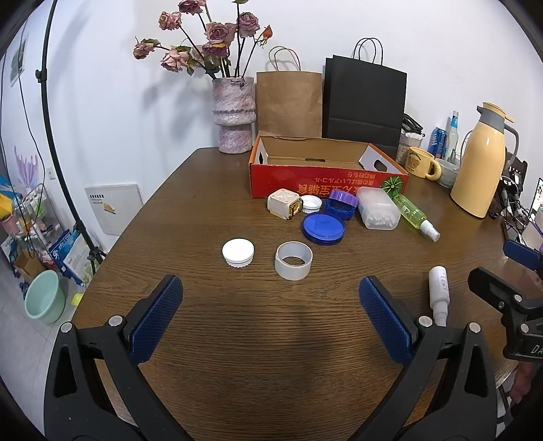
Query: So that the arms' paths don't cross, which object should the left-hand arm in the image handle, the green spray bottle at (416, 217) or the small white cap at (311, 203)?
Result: the small white cap
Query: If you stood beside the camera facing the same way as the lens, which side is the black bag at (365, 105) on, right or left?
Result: right
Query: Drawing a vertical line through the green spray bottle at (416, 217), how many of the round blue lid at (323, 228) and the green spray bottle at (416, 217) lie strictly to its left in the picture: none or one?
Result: one
